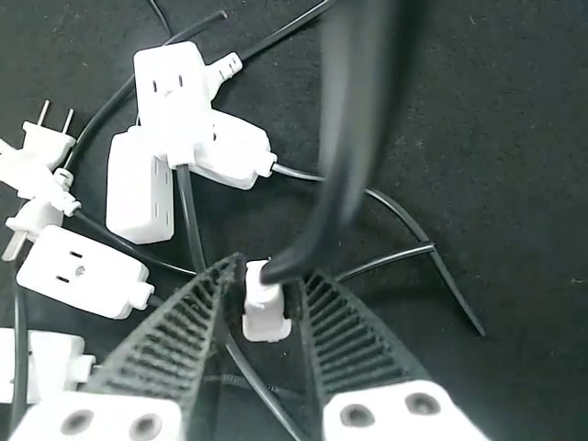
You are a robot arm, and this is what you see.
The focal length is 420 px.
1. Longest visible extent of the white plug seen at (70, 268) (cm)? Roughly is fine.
I'd guess 6cm.
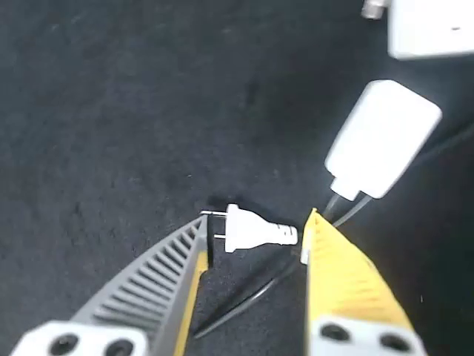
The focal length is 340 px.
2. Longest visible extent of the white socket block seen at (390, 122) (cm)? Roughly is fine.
I'd guess 6cm.
